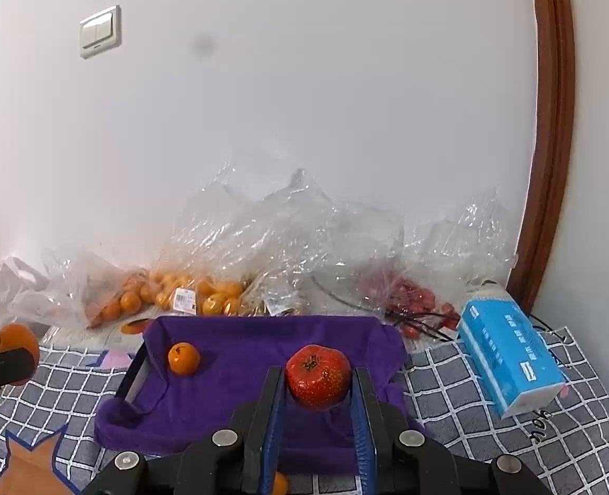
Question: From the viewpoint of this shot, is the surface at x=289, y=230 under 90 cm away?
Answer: Yes

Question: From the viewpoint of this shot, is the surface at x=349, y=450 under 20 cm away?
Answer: No

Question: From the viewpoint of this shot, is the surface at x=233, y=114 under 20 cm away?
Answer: No

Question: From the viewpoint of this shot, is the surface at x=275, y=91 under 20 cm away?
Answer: No

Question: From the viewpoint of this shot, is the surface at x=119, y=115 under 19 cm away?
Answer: No

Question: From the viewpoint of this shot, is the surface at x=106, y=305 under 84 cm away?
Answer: Yes

